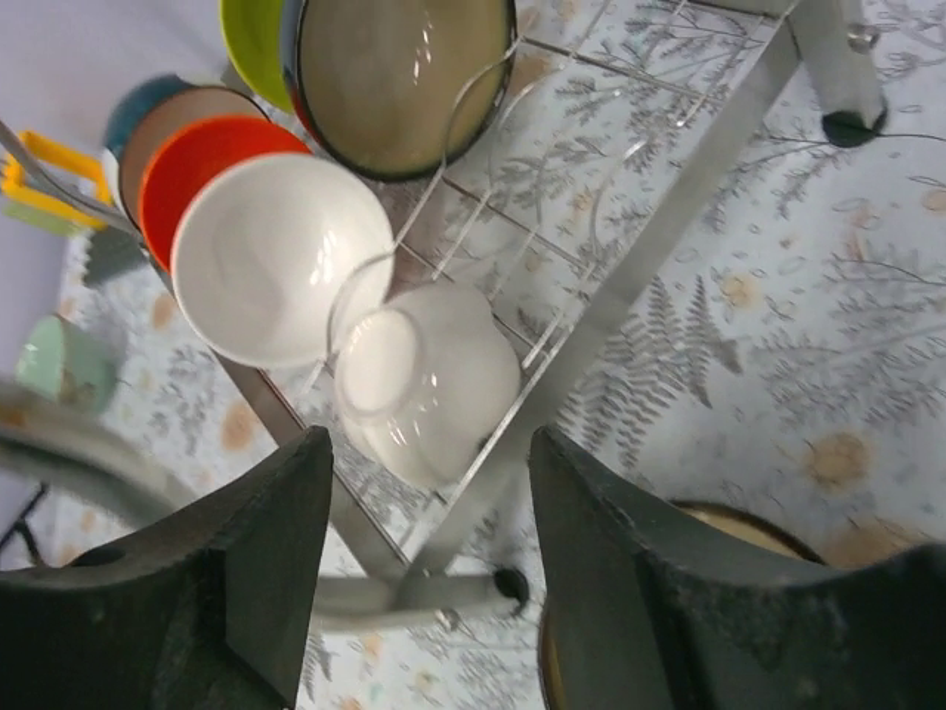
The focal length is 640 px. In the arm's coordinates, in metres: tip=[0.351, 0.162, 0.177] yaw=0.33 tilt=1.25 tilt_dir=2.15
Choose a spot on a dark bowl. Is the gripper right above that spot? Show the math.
Dark bowl: at (333, 117)
Spot straight below the gripper: (670, 494)
Error right in the picture ≈ -0.104 m
Error up in the picture ≈ 0.176 m
Picture right, in the arm's axes = (cos(yaw), sin(yaw)) = (cos(0.33), sin(0.33)) = (0.946, 0.324)
Picture up, in the arm's axes = (-sin(yaw), cos(yaw)) = (-0.324, 0.946)
Move = error right × picture right + error up × picture up = -0.104 × (0.946, 0.324) + 0.176 × (-0.324, 0.946) = (-0.155, 0.133) m
Target = tip + move = (0.351, 0.162) + (-0.155, 0.133) = (0.196, 0.295) m
Distance to move = √((-0.155)² + 0.133²) = 0.204 m
Lined up (within 0.02 m)? 0.204 ≥ 0.02, so no
